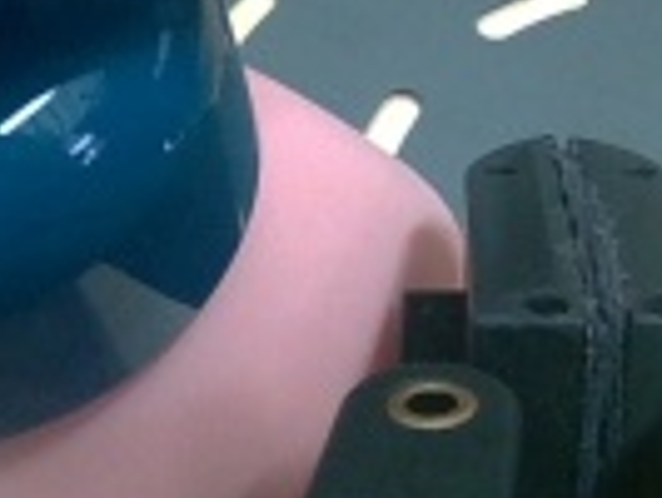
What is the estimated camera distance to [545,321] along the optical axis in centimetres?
7.8

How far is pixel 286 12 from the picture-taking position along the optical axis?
225 millimetres

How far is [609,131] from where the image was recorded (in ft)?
0.672

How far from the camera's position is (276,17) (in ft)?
0.738

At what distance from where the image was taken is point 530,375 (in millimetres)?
78

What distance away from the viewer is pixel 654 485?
3.11 inches

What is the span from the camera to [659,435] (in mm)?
78

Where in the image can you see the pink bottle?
(276, 351)

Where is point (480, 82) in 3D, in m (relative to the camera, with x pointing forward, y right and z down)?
(0.213, 0.030, -0.033)

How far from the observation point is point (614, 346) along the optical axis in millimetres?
77

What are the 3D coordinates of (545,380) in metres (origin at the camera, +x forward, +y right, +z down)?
(0.078, 0.016, 0.010)
